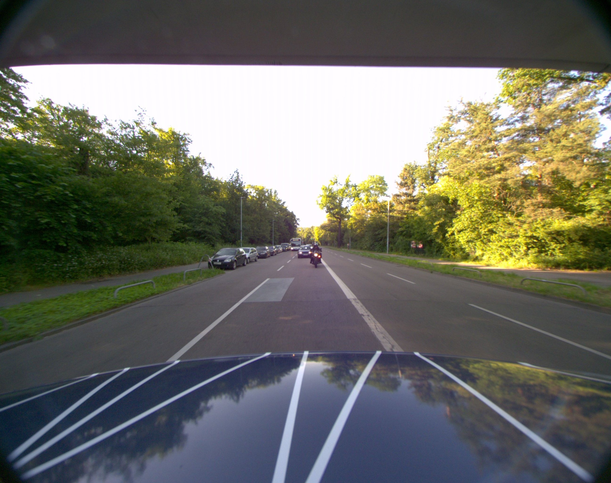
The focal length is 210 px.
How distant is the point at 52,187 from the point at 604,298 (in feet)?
64.7

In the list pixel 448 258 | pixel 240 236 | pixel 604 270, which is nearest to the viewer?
pixel 604 270

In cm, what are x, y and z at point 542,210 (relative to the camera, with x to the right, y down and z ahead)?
(1591, -226, 1447)

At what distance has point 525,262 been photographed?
12.9 meters

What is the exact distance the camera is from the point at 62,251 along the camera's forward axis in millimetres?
8465

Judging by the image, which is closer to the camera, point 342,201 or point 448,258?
point 448,258

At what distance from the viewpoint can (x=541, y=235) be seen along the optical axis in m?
12.3

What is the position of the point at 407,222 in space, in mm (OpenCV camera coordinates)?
(13781, -2967, 29239)

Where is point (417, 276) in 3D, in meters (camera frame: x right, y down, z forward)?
(6.54, 1.91, 12.67)

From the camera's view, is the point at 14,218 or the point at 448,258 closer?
the point at 14,218

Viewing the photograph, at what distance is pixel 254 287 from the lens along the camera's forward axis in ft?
28.4

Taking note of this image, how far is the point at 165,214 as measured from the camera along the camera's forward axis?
38.5 ft

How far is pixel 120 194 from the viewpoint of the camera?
35.5 ft

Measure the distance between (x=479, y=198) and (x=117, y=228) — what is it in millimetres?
21844

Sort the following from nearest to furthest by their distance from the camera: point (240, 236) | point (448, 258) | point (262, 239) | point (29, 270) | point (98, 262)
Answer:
point (29, 270), point (98, 262), point (448, 258), point (240, 236), point (262, 239)

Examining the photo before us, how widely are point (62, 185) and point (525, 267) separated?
23452mm

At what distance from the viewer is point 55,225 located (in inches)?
308

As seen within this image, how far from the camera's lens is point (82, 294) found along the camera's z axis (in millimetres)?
7500

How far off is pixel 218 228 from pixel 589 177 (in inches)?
1160

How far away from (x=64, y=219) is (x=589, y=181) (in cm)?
2440

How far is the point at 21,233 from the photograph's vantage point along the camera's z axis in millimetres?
7654

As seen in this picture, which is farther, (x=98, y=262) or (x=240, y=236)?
(x=240, y=236)

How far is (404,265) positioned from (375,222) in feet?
65.5
